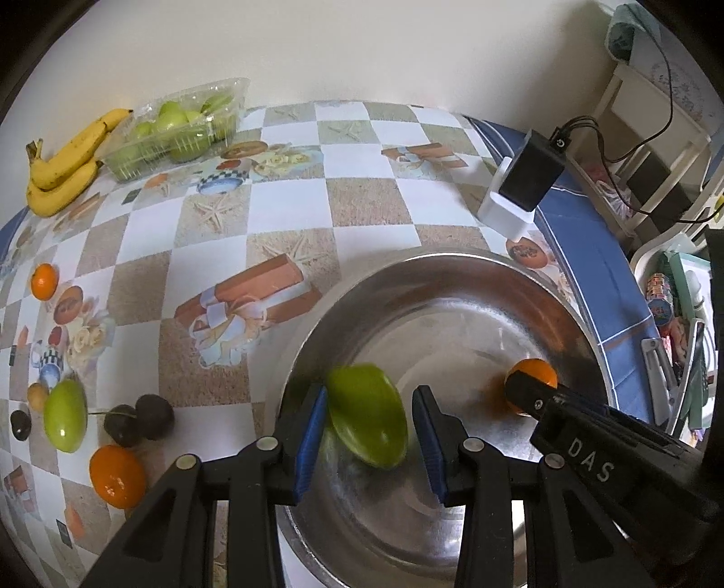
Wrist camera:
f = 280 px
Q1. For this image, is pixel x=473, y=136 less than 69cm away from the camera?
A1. Yes.

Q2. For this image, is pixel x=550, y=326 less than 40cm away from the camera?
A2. Yes.

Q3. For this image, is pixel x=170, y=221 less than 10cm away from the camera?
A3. No.

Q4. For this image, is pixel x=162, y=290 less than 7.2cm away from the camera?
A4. No.

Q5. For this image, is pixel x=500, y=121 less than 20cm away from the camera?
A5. No.

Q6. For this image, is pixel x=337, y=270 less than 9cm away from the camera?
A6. No.

